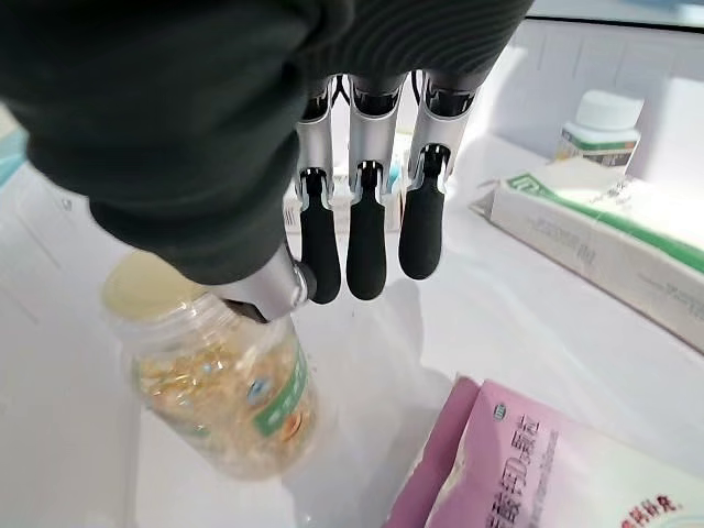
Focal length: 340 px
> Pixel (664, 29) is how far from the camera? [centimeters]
21.6 centimetres
